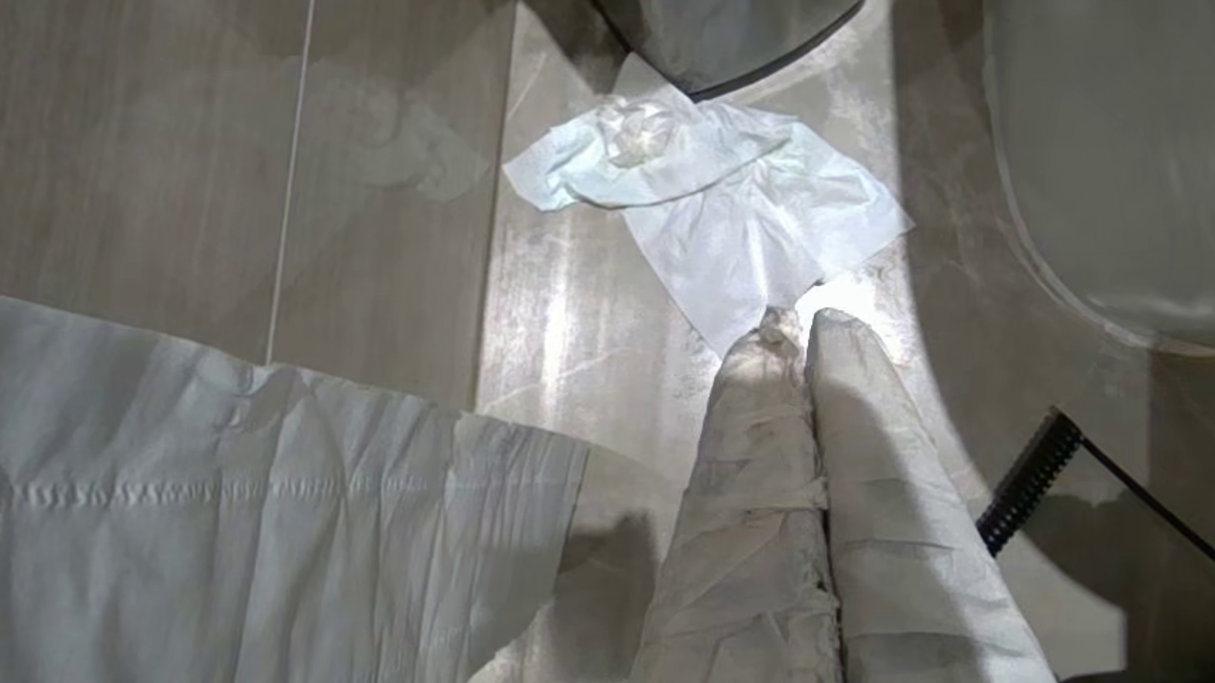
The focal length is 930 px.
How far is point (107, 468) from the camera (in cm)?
13.4
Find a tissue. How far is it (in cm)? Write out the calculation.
Pixel: (760, 212)
Endpoints: (651, 265), (774, 112)
Size in the image = √((774 - 651)² + (265 - 112)²) = 196 px
Real size ≈ 13.6 cm
Distance from the camera = focal length · real size / size in the image = 930 · 13.6 / 196 = 64.5 cm
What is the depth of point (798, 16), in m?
0.589
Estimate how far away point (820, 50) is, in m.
0.659
